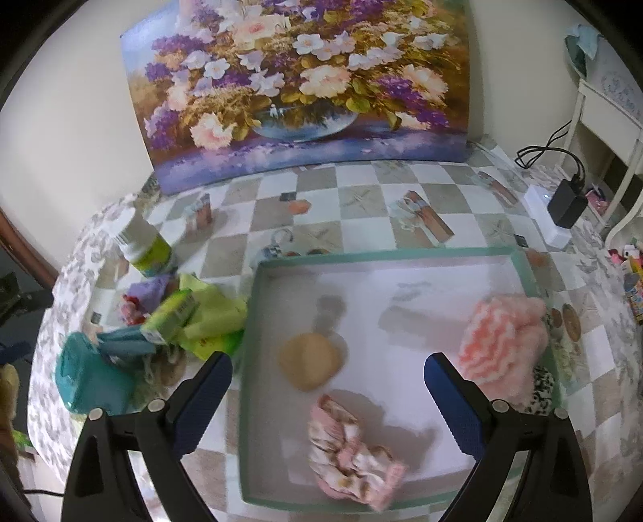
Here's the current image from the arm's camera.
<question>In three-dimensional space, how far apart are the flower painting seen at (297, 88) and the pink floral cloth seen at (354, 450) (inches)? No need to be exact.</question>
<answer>Approximately 18 inches.</answer>
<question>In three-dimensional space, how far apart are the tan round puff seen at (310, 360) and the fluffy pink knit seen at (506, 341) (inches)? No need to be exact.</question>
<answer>Approximately 7 inches.</answer>
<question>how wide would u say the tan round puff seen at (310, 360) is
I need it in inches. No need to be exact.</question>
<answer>Approximately 2 inches.</answer>
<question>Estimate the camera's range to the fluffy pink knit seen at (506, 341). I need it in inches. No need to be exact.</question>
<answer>Approximately 6 inches.</answer>
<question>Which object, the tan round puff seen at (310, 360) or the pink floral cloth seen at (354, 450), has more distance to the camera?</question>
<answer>The tan round puff.</answer>
